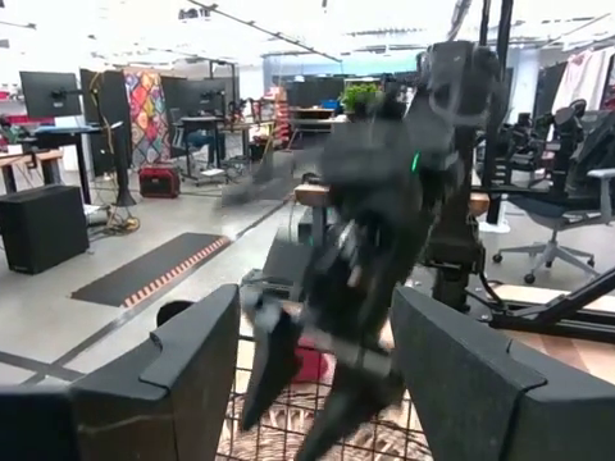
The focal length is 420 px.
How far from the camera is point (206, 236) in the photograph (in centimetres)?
384.7

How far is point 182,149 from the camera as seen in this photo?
18.064ft

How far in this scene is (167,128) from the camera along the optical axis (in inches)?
212.05

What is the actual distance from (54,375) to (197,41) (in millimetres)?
4709

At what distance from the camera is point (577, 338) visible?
26.05 inches

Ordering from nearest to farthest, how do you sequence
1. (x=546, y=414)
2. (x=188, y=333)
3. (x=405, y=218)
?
(x=546, y=414), (x=188, y=333), (x=405, y=218)

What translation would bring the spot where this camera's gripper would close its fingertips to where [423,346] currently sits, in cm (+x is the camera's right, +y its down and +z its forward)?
(2.0, 0.4, -2.3)

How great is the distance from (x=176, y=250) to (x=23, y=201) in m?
1.17

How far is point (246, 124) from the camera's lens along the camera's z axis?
18.069 feet

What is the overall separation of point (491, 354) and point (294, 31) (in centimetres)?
585.4

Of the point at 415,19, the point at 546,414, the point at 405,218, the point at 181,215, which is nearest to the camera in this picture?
the point at 546,414

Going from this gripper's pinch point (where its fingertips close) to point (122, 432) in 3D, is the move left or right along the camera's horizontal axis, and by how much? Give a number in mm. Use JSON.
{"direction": "left", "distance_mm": 24}

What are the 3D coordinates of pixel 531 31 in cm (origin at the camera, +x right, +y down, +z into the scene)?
(242.7, -217.0, 462.6)

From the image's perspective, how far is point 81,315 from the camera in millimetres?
2420

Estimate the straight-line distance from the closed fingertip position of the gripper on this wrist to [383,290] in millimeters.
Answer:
156

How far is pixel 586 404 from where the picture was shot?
4.8cm

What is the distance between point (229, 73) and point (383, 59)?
6.580 ft

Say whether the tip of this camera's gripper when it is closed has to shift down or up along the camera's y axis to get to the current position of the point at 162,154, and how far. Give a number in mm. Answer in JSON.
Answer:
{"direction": "up", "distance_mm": 1033}

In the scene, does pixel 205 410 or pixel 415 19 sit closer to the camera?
pixel 205 410

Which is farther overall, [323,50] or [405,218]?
[323,50]

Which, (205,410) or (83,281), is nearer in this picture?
(205,410)

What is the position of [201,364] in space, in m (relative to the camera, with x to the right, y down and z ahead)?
(-0.018, 0.023, 0.069)

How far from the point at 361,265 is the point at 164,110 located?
5.68m

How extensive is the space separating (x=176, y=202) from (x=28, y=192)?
199.1 centimetres

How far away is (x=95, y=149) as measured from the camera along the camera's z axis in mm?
4362

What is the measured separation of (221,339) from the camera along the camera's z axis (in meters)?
0.08

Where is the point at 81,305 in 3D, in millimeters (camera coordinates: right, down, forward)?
(-1436, 475, 2544)
